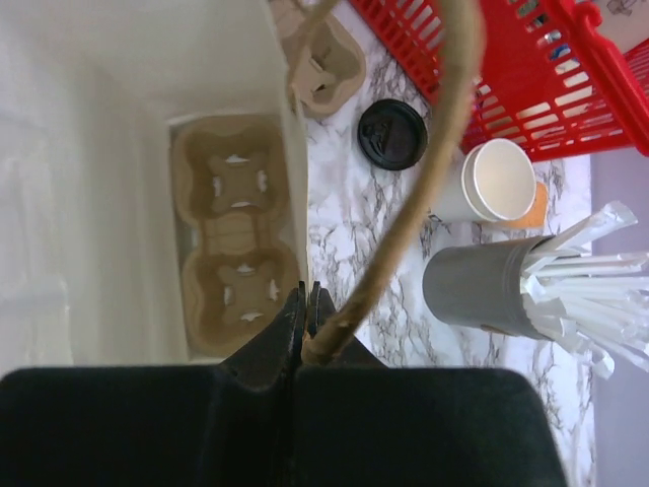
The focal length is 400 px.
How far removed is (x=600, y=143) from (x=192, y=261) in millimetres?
420

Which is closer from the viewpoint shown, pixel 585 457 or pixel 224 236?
pixel 224 236

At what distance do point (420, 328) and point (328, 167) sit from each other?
23.8 cm

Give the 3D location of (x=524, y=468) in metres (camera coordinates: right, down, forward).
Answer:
(0.014, 0.016, 0.029)

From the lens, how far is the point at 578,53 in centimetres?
33.8

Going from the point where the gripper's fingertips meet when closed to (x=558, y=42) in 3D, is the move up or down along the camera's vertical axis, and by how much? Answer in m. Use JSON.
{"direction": "up", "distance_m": 0.200}

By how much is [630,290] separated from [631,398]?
0.319 m

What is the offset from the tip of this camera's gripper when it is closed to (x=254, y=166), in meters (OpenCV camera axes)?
(-0.065, -0.096, 0.239)

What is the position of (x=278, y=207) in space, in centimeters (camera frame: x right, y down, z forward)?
(-4.6, -3.6, 37.4)

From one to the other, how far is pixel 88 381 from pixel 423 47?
0.524 meters

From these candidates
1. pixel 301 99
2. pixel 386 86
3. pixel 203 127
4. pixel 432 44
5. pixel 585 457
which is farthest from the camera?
pixel 585 457

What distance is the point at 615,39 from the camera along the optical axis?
48.3 centimetres

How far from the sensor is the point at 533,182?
0.446 meters

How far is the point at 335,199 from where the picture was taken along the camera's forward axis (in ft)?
1.605

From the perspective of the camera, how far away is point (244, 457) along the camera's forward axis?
52 mm

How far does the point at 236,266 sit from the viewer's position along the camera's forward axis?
388 millimetres

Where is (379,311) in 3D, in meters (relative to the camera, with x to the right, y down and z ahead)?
(0.066, 0.083, 0.500)

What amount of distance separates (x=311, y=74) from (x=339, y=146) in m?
0.090

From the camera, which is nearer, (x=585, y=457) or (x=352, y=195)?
(x=352, y=195)

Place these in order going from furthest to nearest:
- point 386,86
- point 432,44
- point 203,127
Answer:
point 386,86 → point 432,44 → point 203,127

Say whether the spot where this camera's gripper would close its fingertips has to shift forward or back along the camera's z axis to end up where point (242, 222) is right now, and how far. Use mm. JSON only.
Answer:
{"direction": "forward", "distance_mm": 225}

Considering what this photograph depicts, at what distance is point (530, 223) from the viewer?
562mm

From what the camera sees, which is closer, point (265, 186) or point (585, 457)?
point (265, 186)

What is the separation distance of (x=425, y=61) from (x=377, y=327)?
1.096 ft

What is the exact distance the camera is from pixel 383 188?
51.6 cm

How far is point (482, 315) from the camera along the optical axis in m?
0.439

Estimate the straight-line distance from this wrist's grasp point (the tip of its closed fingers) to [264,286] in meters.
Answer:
0.252
